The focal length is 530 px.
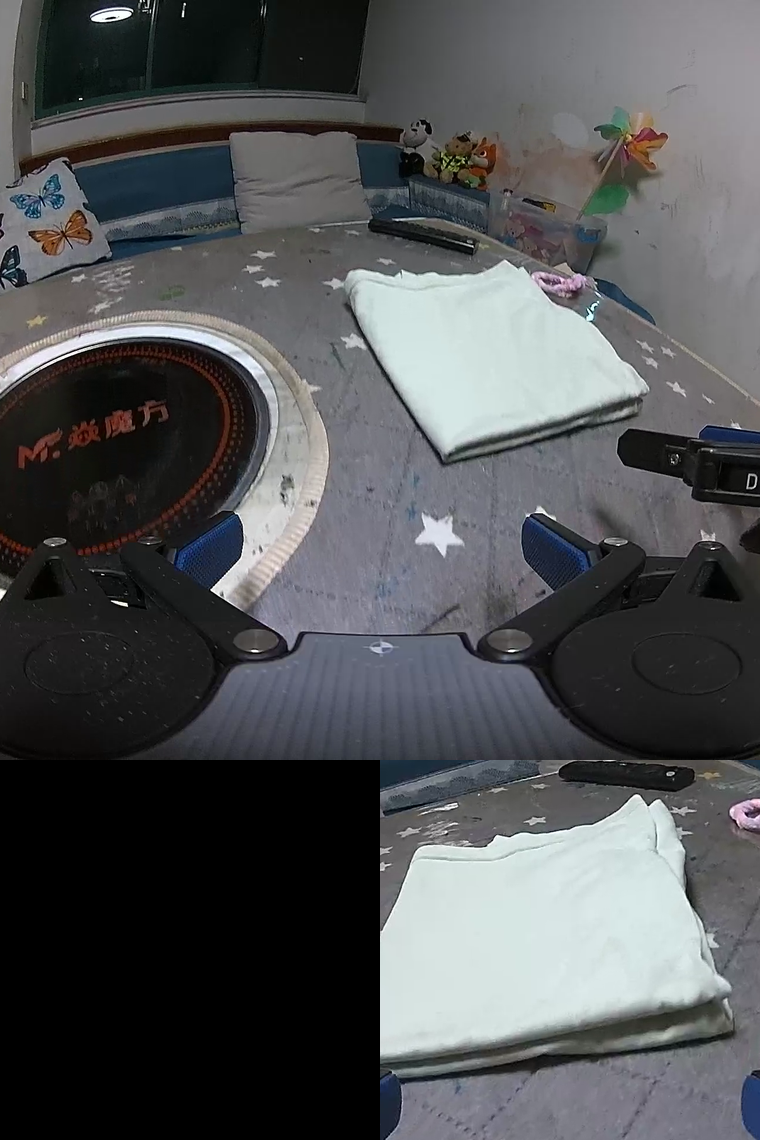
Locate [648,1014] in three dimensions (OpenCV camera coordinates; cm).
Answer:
(3.2, 2.6, 21.0)

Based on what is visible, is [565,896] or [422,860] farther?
[422,860]

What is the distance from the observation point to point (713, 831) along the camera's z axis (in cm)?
41.1

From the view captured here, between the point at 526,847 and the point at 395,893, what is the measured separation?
12.0cm

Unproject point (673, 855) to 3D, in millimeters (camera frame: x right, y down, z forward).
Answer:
(61, -55, 301)

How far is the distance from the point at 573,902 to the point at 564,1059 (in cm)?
9.2

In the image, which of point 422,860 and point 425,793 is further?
point 425,793

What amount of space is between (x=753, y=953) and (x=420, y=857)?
0.24m

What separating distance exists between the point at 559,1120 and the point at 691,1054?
0.06 m

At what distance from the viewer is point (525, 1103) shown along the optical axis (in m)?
0.21

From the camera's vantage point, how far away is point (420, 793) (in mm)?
1849

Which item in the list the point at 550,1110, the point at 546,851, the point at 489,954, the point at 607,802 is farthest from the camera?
the point at 607,802

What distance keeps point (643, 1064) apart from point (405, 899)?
20.8cm

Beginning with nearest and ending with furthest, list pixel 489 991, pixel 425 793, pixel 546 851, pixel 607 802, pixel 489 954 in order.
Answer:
1. pixel 489 991
2. pixel 489 954
3. pixel 546 851
4. pixel 607 802
5. pixel 425 793

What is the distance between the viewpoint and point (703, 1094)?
0.643 ft

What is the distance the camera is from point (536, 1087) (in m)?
0.21

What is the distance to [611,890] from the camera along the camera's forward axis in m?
0.27

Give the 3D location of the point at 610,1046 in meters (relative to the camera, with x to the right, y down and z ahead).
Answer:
(0.017, 0.041, 0.220)

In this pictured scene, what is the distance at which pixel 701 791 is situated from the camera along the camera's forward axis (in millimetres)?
502

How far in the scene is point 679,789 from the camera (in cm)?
51.6

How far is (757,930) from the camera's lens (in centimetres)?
28.3

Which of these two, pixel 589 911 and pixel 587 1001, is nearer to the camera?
pixel 587 1001

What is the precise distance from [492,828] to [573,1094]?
0.35 metres
